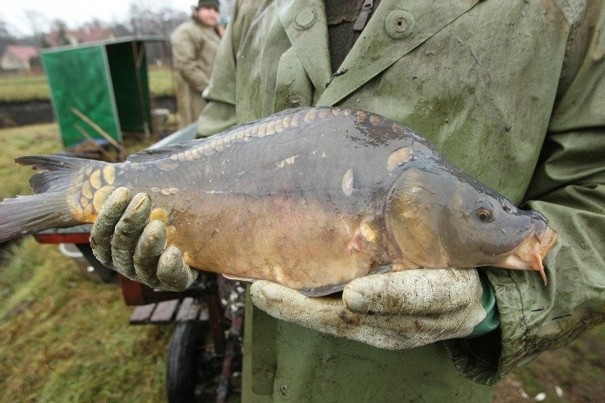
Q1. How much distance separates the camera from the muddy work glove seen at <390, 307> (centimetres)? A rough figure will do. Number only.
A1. 40

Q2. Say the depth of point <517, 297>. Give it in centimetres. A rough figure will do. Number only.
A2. 41

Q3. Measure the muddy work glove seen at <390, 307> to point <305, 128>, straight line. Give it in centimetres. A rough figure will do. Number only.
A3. 16

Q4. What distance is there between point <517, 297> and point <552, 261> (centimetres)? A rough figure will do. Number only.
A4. 4

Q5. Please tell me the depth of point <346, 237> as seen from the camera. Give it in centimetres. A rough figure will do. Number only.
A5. 42

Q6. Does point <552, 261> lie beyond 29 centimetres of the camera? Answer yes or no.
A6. yes

